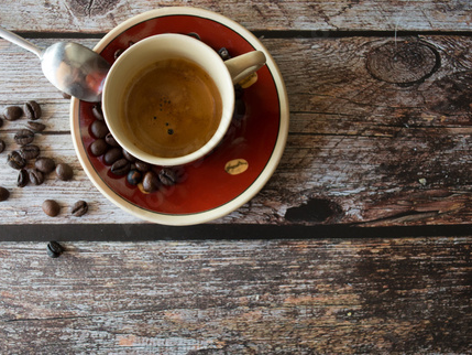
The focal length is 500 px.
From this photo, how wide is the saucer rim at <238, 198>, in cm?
approx. 11.5 cm
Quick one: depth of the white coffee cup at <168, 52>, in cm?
approx. 26.0 cm
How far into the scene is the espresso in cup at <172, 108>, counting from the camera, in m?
approx. 0.279 m
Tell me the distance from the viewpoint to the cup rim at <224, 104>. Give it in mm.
approx. 249 mm
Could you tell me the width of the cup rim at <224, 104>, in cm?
approx. 6.3 cm
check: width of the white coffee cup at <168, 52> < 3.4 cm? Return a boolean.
false
